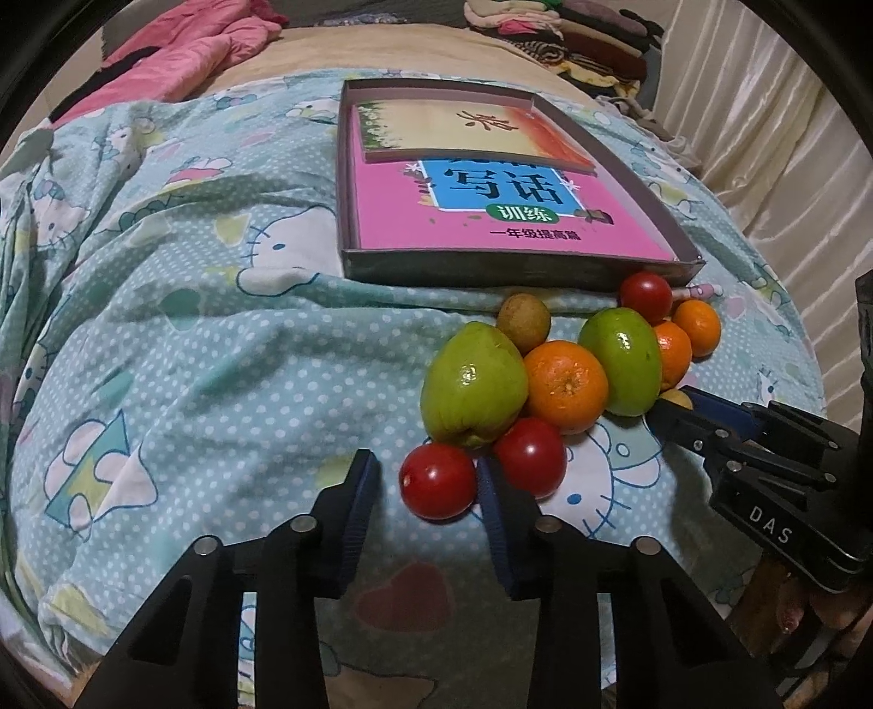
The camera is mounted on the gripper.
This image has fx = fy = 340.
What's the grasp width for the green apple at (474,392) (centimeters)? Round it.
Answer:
5 cm
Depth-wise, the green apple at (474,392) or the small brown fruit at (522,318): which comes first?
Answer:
The green apple
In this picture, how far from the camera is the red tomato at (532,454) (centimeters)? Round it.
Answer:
12 cm
